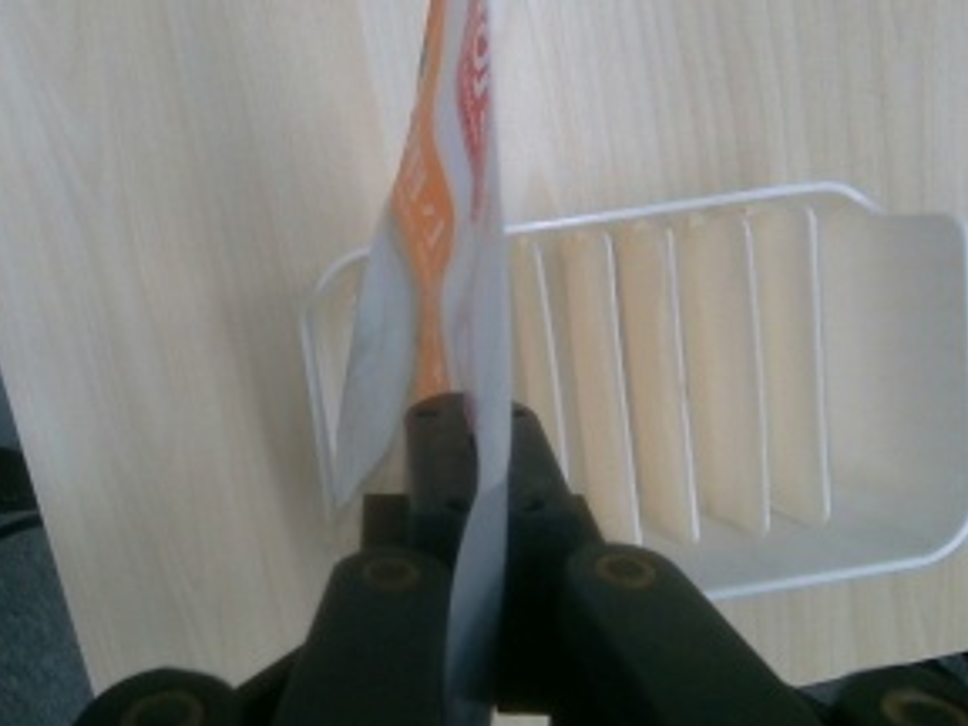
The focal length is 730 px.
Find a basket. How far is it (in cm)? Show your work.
Position in the image: (878, 337)
Opposite edges: (732, 195), (771, 590)
Size in the image = sqrt((771 - 732)^2 + (590 - 195)^2) = 397 px
Physical size: about 14.9 cm
Depth = focal length * physical size / size in the image = 730 * 14.9 / 397 = 27.4 cm
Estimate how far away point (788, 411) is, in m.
0.29
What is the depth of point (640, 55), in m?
0.32
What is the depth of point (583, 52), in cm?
31.6
